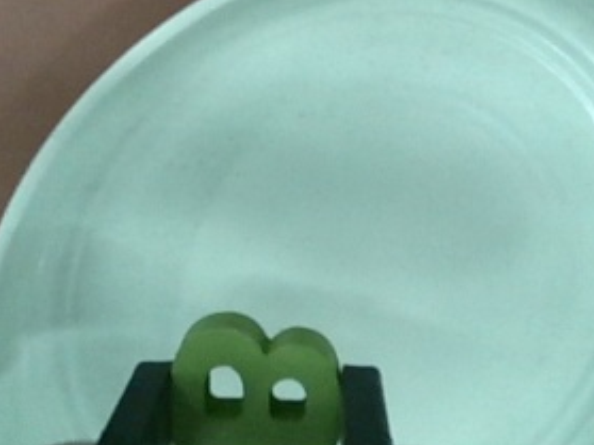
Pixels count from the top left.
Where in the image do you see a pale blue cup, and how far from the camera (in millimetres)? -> no pale blue cup in this image
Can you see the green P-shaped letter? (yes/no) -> no
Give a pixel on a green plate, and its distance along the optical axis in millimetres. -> (x=473, y=158), 212 mm
